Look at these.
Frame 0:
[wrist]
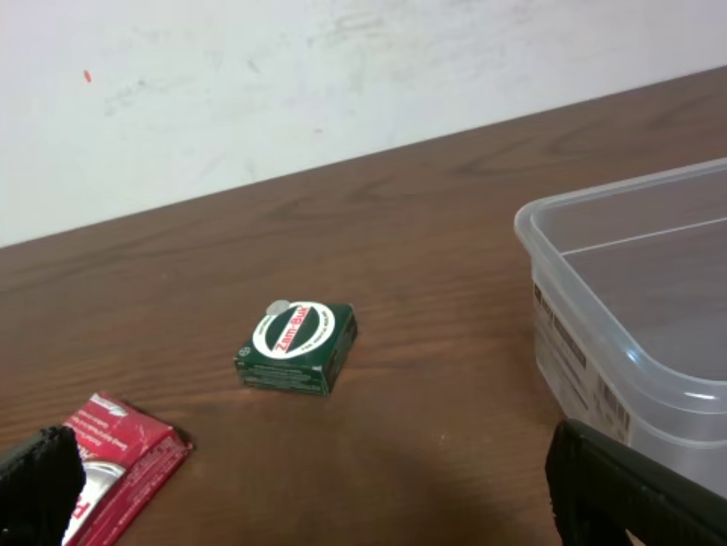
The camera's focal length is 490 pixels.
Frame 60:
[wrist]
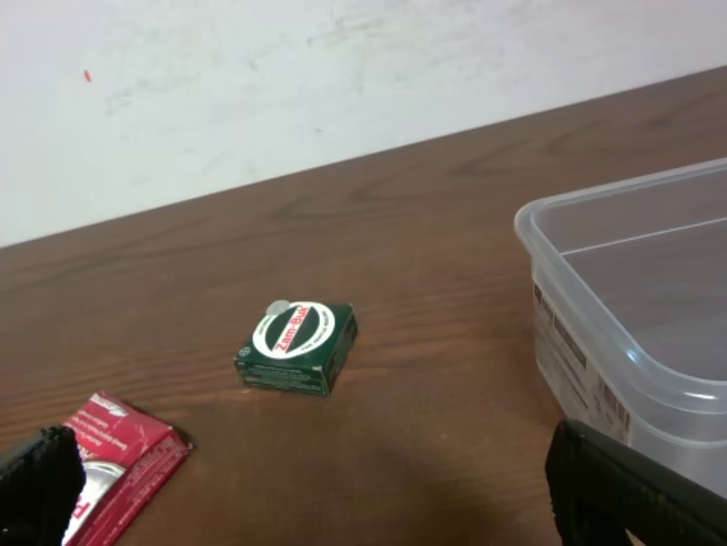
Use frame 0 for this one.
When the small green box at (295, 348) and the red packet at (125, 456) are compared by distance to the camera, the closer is the red packet.
